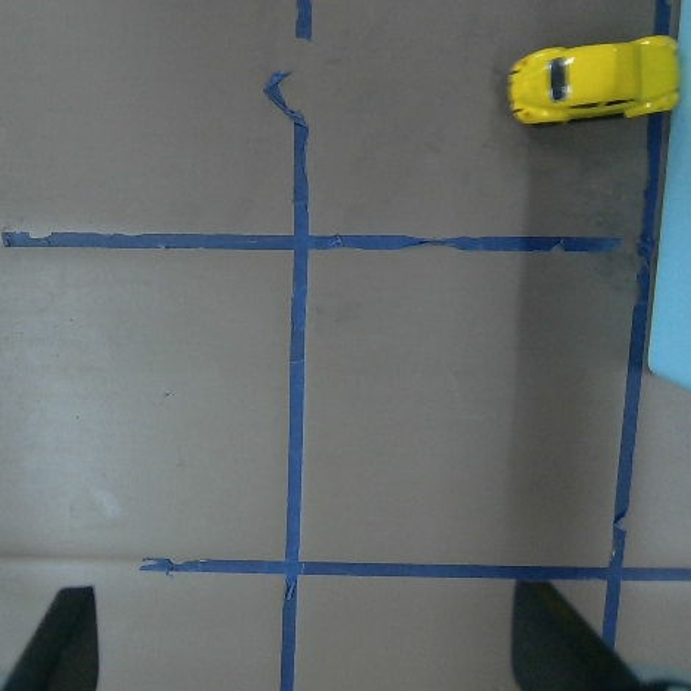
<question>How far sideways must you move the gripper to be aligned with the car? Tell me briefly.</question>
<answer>Looks like 7.1 in to the right.</answer>
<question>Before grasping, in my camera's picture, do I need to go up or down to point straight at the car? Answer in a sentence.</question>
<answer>It has to go up to point at the car.</answer>
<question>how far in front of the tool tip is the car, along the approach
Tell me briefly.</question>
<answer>11.1 in or so.</answer>
